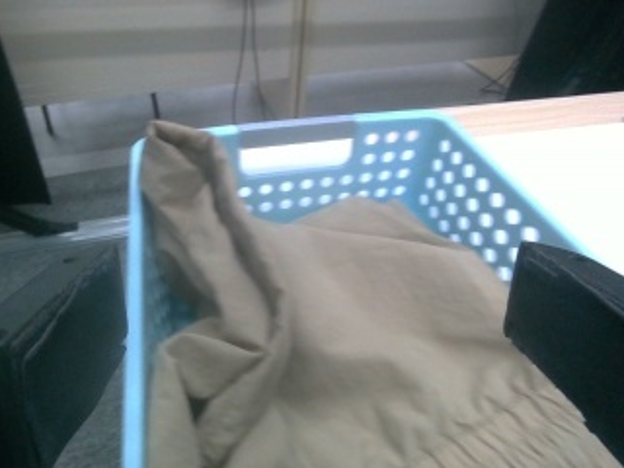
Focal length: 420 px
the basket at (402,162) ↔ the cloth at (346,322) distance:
14.1 centimetres.
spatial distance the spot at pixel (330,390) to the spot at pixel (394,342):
4.4 centimetres.
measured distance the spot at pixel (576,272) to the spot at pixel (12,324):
9.4 centimetres.
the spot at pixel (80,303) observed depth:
7.0 centimetres.
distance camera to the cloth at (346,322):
23.3 centimetres.
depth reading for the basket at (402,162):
31.9 centimetres.
